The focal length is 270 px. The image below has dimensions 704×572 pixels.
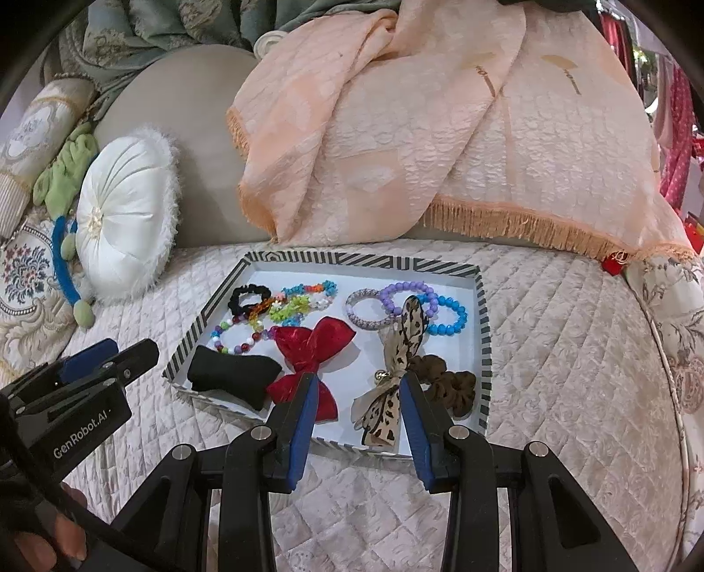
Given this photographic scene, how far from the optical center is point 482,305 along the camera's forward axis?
268 millimetres

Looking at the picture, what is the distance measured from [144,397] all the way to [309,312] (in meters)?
0.262

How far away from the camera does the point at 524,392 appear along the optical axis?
0.224 metres

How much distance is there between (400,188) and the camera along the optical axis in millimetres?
344

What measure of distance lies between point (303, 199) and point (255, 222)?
0.318ft

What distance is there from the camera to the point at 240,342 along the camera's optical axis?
1.028ft

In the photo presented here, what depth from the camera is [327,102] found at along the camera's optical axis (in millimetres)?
305

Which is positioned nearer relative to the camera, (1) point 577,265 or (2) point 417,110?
(2) point 417,110

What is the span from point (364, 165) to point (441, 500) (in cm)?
40.7

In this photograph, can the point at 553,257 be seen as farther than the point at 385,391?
Yes

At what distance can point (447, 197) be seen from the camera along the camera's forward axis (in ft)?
1.120

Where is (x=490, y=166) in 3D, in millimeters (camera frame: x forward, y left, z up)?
(296, -184, 197)

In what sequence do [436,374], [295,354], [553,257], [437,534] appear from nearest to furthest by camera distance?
[437,534]
[436,374]
[295,354]
[553,257]

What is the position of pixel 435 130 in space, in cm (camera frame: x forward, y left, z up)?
(28.4, -10.5, 23.6)

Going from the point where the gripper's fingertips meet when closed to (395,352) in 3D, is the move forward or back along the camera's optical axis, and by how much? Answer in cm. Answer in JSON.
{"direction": "forward", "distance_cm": 12.8}

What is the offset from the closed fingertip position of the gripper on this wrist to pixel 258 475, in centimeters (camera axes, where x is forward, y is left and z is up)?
(-6.8, 2.7, -0.8)

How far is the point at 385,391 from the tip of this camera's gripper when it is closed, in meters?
0.099

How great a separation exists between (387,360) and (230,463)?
0.215 m

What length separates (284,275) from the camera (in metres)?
0.388

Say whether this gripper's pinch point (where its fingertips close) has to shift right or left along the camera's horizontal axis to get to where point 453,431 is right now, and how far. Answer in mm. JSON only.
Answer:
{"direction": "right", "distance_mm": 30}

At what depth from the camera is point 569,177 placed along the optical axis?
27.1 centimetres

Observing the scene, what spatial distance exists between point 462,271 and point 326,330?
0.588 feet

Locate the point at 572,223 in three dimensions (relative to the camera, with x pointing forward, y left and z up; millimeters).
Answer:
(318, -355, 144)

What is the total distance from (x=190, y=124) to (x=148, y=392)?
49.0 centimetres

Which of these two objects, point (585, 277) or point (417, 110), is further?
point (585, 277)

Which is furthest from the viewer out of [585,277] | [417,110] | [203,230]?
[203,230]

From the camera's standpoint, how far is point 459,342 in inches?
10.80
